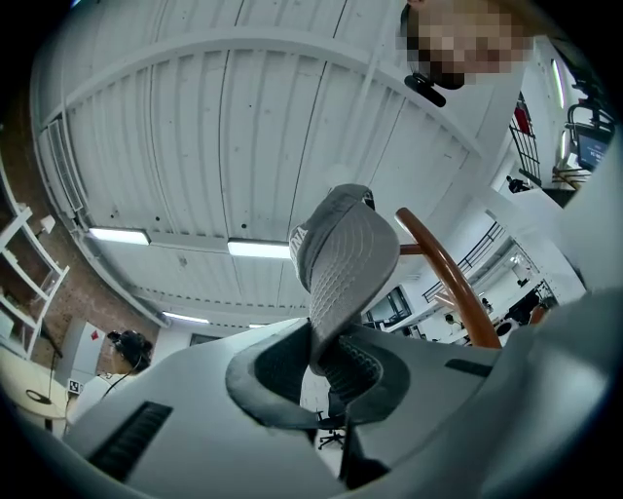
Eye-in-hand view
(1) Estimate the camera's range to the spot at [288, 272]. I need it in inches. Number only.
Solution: 91
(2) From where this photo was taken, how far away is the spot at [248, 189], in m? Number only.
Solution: 1.32
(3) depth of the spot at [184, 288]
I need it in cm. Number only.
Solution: 243
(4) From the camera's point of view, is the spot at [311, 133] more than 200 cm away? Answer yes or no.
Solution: No
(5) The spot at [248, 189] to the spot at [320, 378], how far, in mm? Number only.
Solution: 4834
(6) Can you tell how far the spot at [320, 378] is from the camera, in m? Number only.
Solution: 3.40
